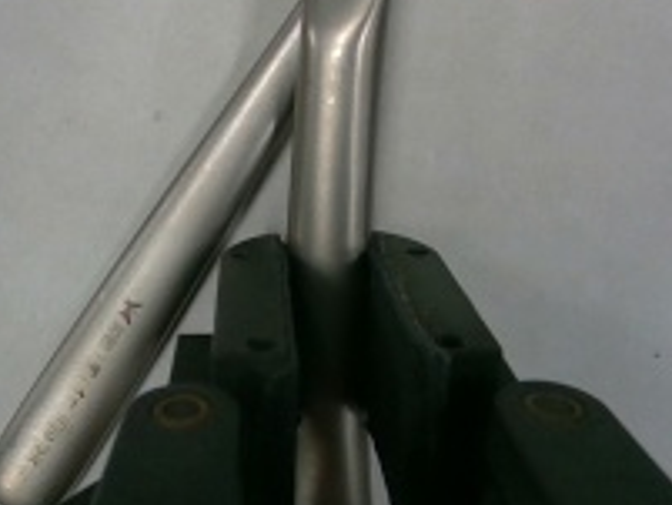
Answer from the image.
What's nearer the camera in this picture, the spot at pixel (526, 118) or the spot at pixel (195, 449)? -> The spot at pixel (195, 449).
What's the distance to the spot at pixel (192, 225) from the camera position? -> Approx. 10.8 cm.
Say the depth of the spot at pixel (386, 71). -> Approx. 10.4 cm.
